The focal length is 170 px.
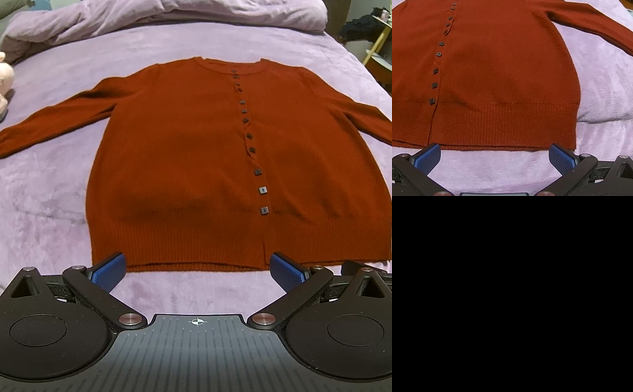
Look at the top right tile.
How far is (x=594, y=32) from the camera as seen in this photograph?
353 millimetres

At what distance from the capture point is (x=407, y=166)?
70mm

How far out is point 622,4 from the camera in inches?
59.06

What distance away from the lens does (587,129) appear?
0.26 m

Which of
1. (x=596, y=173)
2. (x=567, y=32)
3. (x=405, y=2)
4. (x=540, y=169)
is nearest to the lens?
(x=596, y=173)

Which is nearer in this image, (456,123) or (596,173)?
(596,173)

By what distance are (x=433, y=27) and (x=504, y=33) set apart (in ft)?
0.56

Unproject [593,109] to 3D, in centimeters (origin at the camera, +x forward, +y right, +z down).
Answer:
(25.8, 12.9, 1.7)

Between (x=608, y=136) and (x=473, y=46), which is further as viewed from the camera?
(x=473, y=46)

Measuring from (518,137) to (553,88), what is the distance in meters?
0.10

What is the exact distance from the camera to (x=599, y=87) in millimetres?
273

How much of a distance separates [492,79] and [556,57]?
124 mm

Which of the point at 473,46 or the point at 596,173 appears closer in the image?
the point at 596,173

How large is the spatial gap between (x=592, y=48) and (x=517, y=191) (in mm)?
299

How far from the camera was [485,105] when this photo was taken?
0.862 ft

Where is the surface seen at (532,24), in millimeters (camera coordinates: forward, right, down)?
(359, 46, -161)

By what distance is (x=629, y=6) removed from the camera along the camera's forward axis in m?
1.50

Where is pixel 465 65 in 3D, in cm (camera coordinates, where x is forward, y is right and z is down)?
(29.2, -8.1, -5.7)

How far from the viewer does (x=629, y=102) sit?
26.8 cm

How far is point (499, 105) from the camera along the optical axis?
0.26 metres

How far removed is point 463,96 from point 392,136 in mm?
139

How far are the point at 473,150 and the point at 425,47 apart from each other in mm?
232

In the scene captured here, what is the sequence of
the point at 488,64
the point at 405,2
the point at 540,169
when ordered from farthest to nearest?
1. the point at 405,2
2. the point at 488,64
3. the point at 540,169
